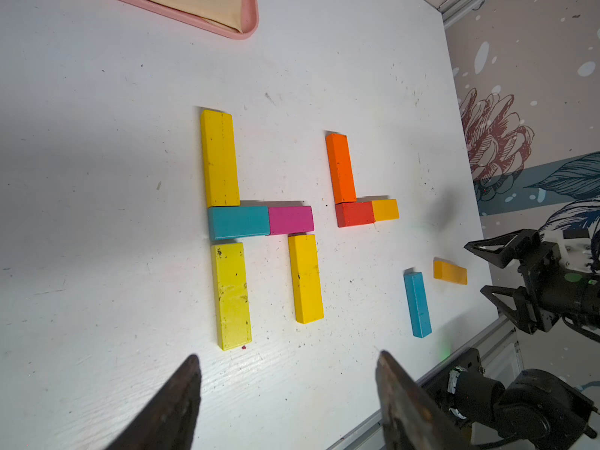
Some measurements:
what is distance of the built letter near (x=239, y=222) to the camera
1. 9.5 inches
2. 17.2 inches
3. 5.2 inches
1. 9.5 inches
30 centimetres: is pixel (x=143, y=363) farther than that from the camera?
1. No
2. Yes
1. No
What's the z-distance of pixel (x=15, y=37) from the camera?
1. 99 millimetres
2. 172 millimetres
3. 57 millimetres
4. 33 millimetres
2. 172 millimetres
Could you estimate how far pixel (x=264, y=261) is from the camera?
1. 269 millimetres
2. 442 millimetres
1. 269 millimetres
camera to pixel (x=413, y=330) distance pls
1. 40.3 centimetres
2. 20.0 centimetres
1. 40.3 centimetres
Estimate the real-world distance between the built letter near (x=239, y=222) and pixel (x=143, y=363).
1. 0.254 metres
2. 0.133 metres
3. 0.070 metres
2. 0.133 metres
